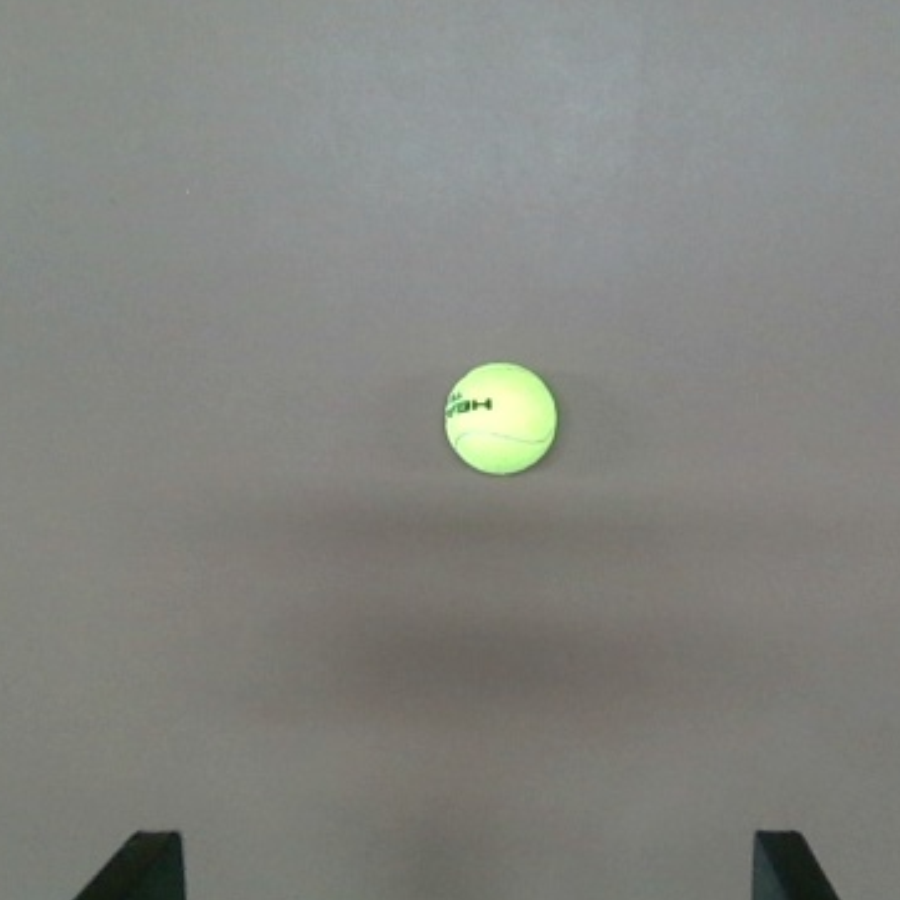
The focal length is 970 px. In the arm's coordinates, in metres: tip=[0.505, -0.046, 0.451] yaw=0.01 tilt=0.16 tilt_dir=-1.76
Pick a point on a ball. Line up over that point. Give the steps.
Ball: pixel (500, 418)
Where the gripper would land: (535, 422)
Error right in the image ≈ -0.020 m
Error up in the image ≈ 0.003 m
Image right, in the arm's axes = (cos(yaw), sin(yaw)) = (cos(0.01), sin(0.01)) = (1.000, 0.010)
Image up, in the arm's axes = (-sin(yaw), cos(yaw)) = (-0.010, 1.000)
Move = error right × image right + error up × image up = -0.020 × (1.000, 0.010) + 0.003 × (-0.010, 1.000) = (-0.020, 0.003) m
Target = tip + move = (0.505, -0.046) + (-0.020, 0.003) = (0.485, -0.043) m
Length of the move = √((-0.020)² + 0.003²) = 0.02022 m
Lined up already (within 0.02 m)? 0.02022 ≥ 0.02, so no
